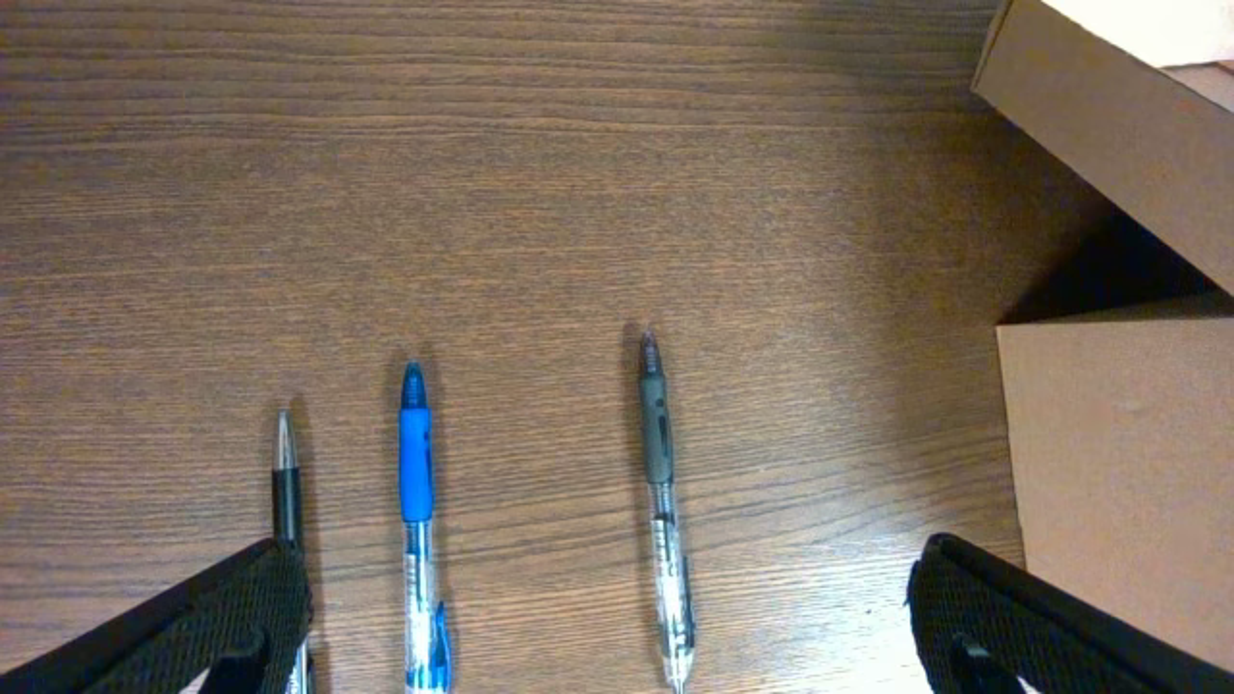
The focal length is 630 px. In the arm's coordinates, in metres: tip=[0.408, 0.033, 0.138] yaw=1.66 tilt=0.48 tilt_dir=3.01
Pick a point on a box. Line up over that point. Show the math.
Box: at (1128, 116)
Spot straight below the gripper: (572, 440)
Offset right in the picture ~ 0.172 m
Offset up in the picture ~ 0.111 m
Picture right, in the arm's axes = (cos(yaw), sin(yaw)) = (cos(1.66), sin(1.66)) = (-0.089, 0.996)
Picture up, in the arm's axes = (-sin(yaw), cos(yaw)) = (-0.996, -0.089)
Move = offset right * picture right + offset up * picture up = 0.172 * (-0.089, 0.996) + 0.111 * (-0.996, -0.089) = (-0.126, 0.161) m
Goal = tip + move = (0.408, 0.033) + (-0.126, 0.161) = (0.282, 0.194) m
Distance to move = sqrt((-0.126)**2 + 0.161**2) = 0.204 m
Lined up already (within 0.02 m)? 0.204 >= 0.02, so no
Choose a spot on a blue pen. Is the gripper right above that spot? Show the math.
Blue pen: at (427, 662)
Spot straight below the gripper: (572, 440)
Offset right in the picture ~ -0.052 m
Offset up in the picture ~ -0.082 m
Picture right, in the arm's axes = (cos(yaw), sin(yaw)) = (cos(1.66), sin(1.66)) = (-0.089, 0.996)
Picture up, in the arm's axes = (-sin(yaw), cos(yaw)) = (-0.996, -0.089)
Move = offset right * picture right + offset up * picture up = -0.052 * (-0.089, 0.996) + (-0.082) * (-0.996, -0.089) = (0.086, -0.044) m
Goal = tip + move = (0.408, 0.033) + (0.086, -0.044) = (0.494, -0.011) m
Distance to move = sqrt(0.086**2 + (-0.044)**2) = 0.097 m
Lined up (within 0.02 m)? 0.097 >= 0.02, so no
